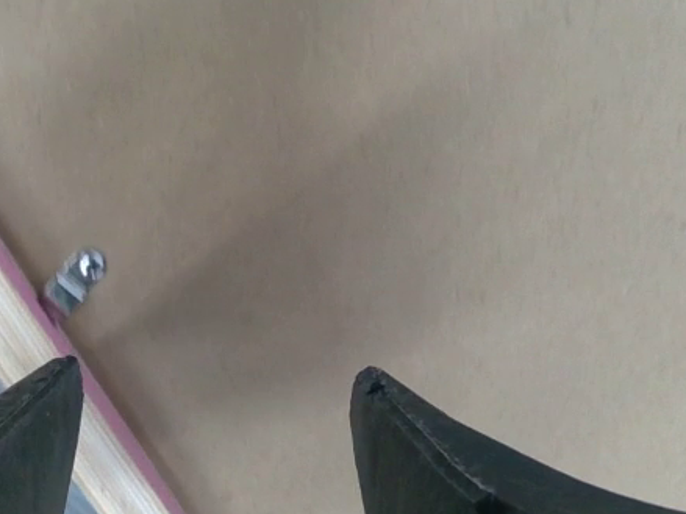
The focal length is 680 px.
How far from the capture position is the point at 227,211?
6.36 inches

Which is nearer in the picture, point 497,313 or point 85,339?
point 85,339

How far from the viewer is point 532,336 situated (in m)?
0.19

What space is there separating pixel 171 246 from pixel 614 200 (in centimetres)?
11.2

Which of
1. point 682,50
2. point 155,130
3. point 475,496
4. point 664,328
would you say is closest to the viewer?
point 475,496

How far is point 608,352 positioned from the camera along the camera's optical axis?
198mm

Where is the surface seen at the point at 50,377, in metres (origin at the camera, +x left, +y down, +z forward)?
(0.056, 0.023, 0.122)

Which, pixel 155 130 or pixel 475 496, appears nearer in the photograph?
pixel 475 496

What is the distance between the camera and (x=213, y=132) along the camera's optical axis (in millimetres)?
156

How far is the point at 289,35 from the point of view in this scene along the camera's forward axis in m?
0.15

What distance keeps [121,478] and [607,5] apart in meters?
0.16

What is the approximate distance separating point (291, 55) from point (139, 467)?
0.348 ft

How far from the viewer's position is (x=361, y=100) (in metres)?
0.16

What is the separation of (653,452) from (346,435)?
0.09 meters

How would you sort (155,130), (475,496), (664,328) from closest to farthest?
(475,496) < (155,130) < (664,328)

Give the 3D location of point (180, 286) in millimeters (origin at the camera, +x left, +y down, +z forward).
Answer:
(40, 7, 163)

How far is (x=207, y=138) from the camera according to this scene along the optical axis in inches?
6.13

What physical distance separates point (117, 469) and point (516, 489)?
0.358ft

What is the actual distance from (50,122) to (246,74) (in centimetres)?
4.6

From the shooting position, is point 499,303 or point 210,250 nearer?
point 210,250

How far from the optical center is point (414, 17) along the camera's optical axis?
0.16 m

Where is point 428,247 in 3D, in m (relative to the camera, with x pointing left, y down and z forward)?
(-0.021, -0.002, 0.177)

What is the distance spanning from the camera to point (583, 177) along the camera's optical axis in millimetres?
181
